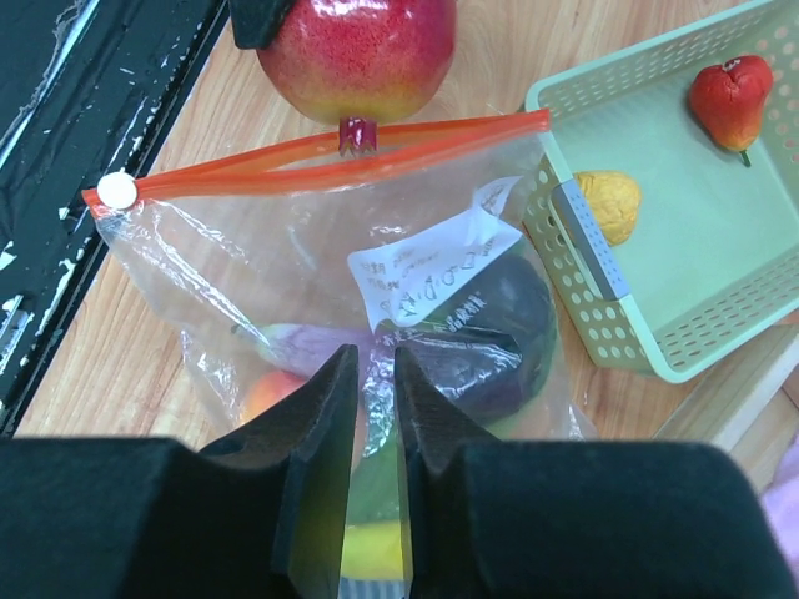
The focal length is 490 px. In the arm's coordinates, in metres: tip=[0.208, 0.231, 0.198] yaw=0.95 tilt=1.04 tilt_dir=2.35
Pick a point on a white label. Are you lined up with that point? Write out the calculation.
White label: pixel (431, 275)
Going straight down, the gripper lands at: (309, 365)
Gap right in the picture ≈ 0.055 m
Gap up in the picture ≈ 0.048 m
Picture right, in the arm's axes = (cos(yaw), sin(yaw)) = (cos(0.95), sin(0.95)) = (0.582, 0.813)
Picture up, in the arm's axes = (-sin(yaw), cos(yaw)) = (-0.813, 0.582)
Move = gap right × picture right + gap up × picture up = 0.055 × (0.582, 0.813) + 0.048 × (-0.813, 0.582) = (-0.007, 0.073) m
Goal = tip + move = (0.208, 0.231) + (-0.007, 0.073) = (0.201, 0.304) m
Distance to move = √((-0.007)² + 0.073²) = 0.073 m
Lined up (within 0.02 m)? 0.073 ≥ 0.02, so no
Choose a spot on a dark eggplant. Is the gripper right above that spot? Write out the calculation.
Dark eggplant: pixel (501, 337)
Going straight down, the gripper lands at: (309, 365)
Gap right in the picture ≈ 0.096 m
Gap up in the picture ≈ 0.014 m
Picture right, in the arm's axes = (cos(yaw), sin(yaw)) = (cos(0.95), sin(0.95)) = (0.582, 0.813)
Picture up, in the arm's axes = (-sin(yaw), cos(yaw)) = (-0.813, 0.582)
Move = gap right × picture right + gap up × picture up = 0.096 × (0.582, 0.813) + 0.014 × (-0.813, 0.582) = (0.044, 0.086) m
Goal = tip + move = (0.208, 0.231) + (0.044, 0.086) = (0.252, 0.317) m
Distance to move = √(0.044² + 0.086²) = 0.097 m
Lined up (within 0.02 m)? 0.097 ≥ 0.02, so no
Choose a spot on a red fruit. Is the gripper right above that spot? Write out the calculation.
Red fruit: pixel (730, 101)
Going straight down, the gripper lands at: (309, 365)
Gap right in the picture ≈ 0.333 m
Gap up in the picture ≈ 0.216 m
Picture right, in the arm's axes = (cos(yaw), sin(yaw)) = (cos(0.95), sin(0.95)) = (0.582, 0.813)
Picture up, in the arm's axes = (-sin(yaw), cos(yaw)) = (-0.813, 0.582)
Move = gap right × picture right + gap up × picture up = 0.333 × (0.582, 0.813) + 0.216 × (-0.813, 0.582) = (0.018, 0.396) m
Goal = tip + move = (0.208, 0.231) + (0.018, 0.396) = (0.226, 0.627) m
Distance to move = √(0.018² + 0.396²) = 0.396 m
Lined up (within 0.02 m)? 0.396 ≥ 0.02, so no
